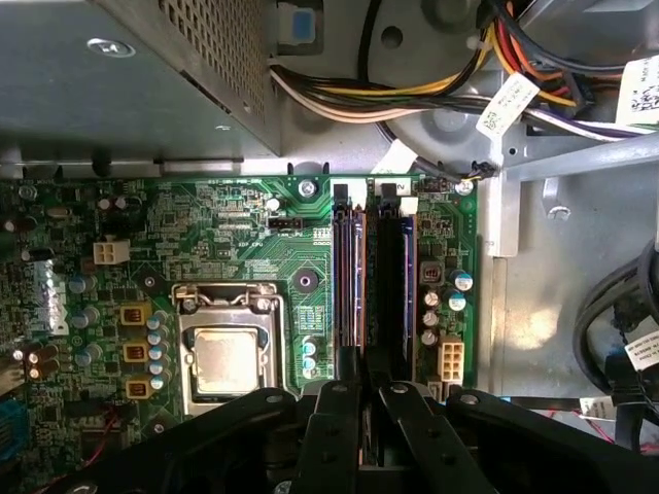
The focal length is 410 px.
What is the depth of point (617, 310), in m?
0.197
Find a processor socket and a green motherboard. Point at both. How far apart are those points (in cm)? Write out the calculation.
Processor socket: at (230, 321), depth ≈ 19.2 cm
Green motherboard: at (161, 298), depth ≈ 19.6 cm
Gap in the image plane ≈ 3.6 cm
Depth gap = 19.6 − 19.2 = 0.4 cm
Total distance = √(gap in the image plane² + depth gap²) = √(3.6² + 0.4²) = 3.6 cm
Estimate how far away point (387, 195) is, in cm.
17.8
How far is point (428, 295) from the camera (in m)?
0.182
